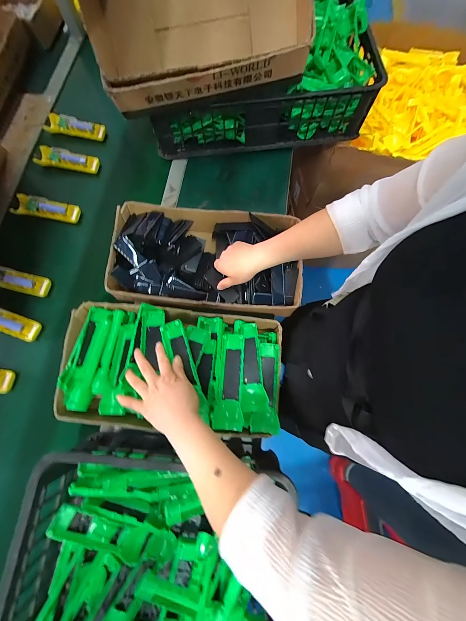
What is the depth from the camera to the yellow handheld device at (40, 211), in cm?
62.3
